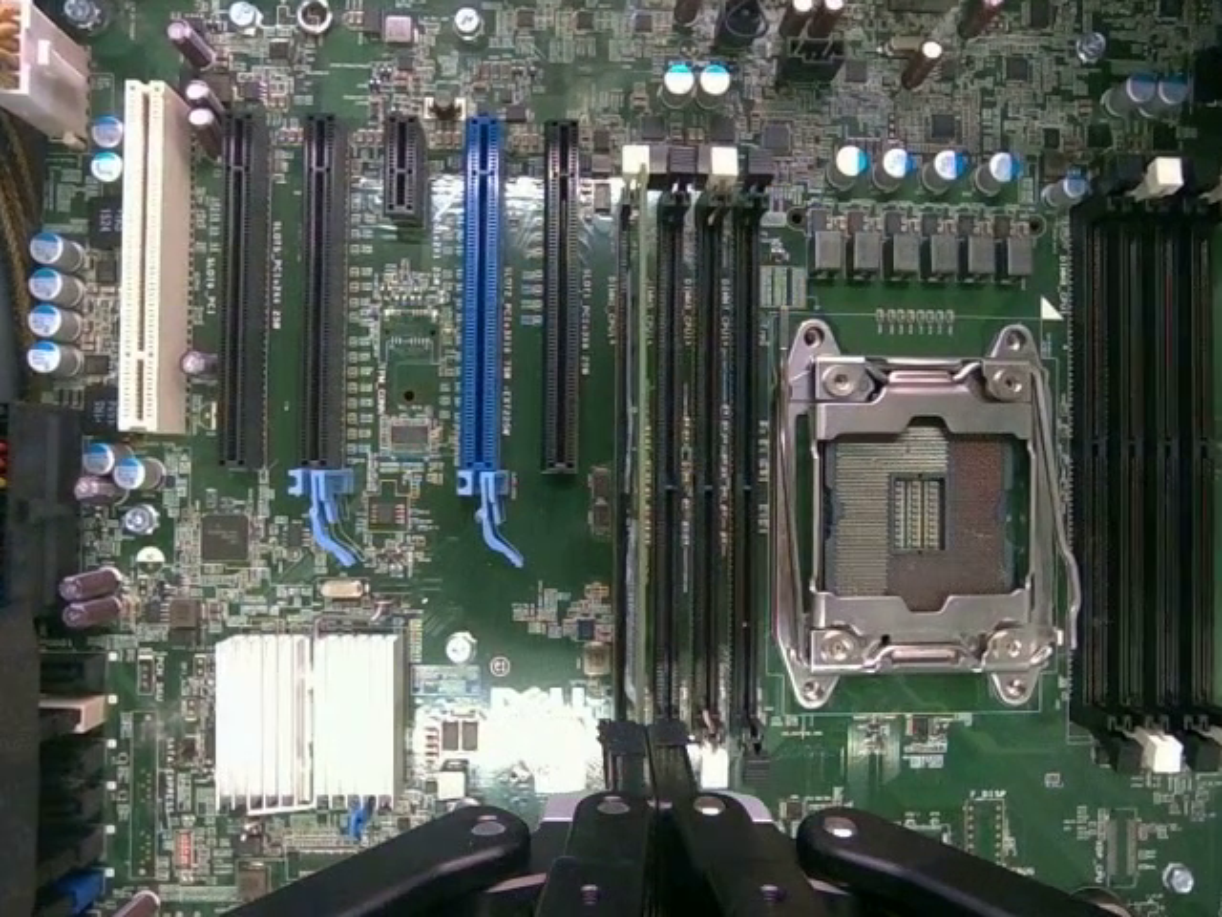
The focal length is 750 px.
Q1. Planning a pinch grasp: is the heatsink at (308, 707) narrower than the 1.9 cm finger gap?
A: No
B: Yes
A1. A: No

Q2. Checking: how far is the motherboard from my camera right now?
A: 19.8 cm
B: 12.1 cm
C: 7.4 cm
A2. A: 19.8 cm

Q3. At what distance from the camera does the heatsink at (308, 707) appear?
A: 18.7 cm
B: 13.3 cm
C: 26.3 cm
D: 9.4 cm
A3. A: 18.7 cm

